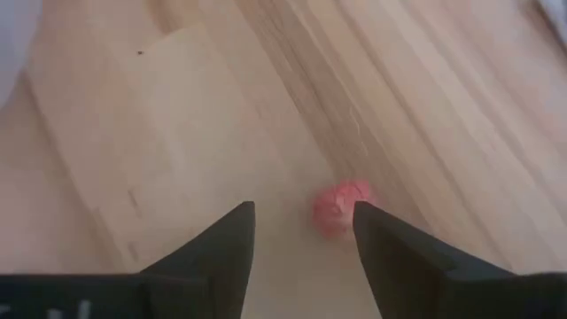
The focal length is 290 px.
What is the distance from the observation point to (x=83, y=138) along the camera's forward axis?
142 millimetres

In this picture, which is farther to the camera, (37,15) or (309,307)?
(37,15)

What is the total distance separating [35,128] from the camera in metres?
0.142

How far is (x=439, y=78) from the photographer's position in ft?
0.500

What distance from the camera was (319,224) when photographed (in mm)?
130

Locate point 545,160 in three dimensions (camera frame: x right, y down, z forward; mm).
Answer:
(136, 0, 146)

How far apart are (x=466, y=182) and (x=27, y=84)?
228 mm

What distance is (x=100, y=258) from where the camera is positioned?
0.132m

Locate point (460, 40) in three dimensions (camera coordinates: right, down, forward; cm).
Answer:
(9.9, -6.7, 15.7)

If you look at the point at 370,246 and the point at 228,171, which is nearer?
the point at 370,246

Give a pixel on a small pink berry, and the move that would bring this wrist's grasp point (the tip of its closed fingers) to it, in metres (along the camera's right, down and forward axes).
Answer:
[338,208], offset (0.014, 0.001, 0.013)

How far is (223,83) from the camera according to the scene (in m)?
0.149

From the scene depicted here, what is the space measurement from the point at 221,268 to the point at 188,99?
106mm

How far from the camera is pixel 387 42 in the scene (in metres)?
0.155

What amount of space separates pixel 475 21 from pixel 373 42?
0.199 ft

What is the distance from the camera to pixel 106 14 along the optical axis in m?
0.154

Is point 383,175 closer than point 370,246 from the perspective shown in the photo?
No

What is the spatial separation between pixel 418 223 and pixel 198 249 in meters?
0.112
